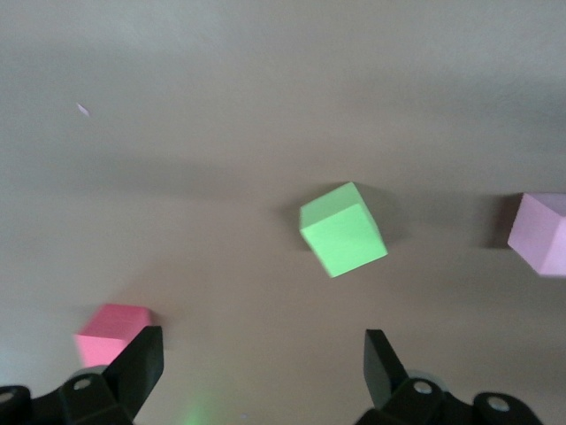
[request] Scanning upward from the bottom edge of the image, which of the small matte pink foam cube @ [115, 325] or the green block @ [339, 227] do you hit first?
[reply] the small matte pink foam cube
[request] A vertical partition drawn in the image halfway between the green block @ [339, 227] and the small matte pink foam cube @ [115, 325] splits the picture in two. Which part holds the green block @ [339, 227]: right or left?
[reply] right
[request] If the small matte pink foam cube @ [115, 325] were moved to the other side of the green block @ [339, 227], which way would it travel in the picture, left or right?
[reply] right
